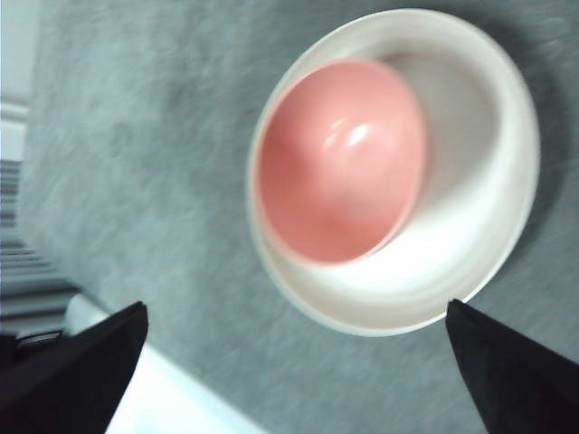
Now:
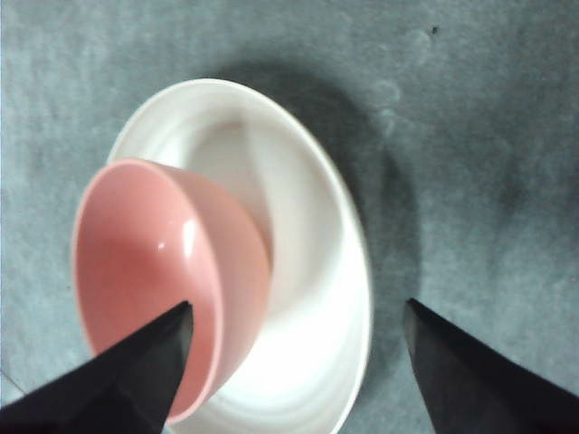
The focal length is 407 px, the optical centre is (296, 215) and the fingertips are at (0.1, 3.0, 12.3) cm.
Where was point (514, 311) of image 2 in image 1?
out of view
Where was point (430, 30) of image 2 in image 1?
out of view
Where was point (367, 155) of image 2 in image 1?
[531, 76]
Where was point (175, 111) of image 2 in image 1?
[355, 40]
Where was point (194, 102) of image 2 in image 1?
[375, 33]
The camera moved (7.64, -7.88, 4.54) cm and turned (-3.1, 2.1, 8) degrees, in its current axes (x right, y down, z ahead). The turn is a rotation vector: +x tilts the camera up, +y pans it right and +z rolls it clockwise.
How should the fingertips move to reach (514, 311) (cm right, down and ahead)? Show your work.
In image 1: out of view, so can't triangulate
Depth by eye ≈ 15.0 cm
Right of the camera = (x - centre x) · depth / focal length = (514 - 296) · 15.0 / 407 = 8.0 cm
Down from the camera = (y - centre y) · depth / focal length = (311 - 215) · 15.0 / 407 = 3.5 cm
From the fingertips = (right, down, depth) - fingertips = (8.0, 3.5, 15.0) - (0.1, 3.0, 12.3) = (7.9, 0.5, 2.7) cm
Between the fingers? no
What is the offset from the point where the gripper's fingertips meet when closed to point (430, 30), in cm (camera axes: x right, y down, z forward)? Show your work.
In image 1: out of view, so can't triangulate
Depth by eye ≈ 15.7 cm
Right of the camera = (x - centre x) · depth / focal length = (430 - 296) · 15.7 / 407 = 5.2 cm
Down from the camera = (y - centre y) · depth / focal length = (30 - 215) · 15.7 / 407 = -7.1 cm
From the fingertips = (right, down, depth) - fingertips = (5.2, -7.1, 15.7) - (0.1, 3.0, 12.3) = (5.1, -10.1, 3.4) cm
Between the fingers? no
